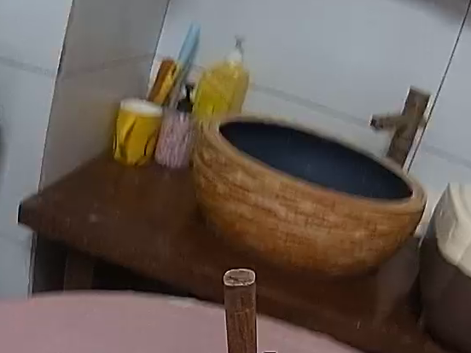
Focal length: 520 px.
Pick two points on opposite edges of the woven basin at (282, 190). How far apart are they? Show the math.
Real size ~ 34.0 cm
Opposite edges: (193, 158), (406, 238)
Apparent size = sqrt((406 - 193)**2 + (238 - 158)**2) = 228 px
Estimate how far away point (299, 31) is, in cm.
100.2
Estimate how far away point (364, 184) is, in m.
0.930
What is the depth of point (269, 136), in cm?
95.5
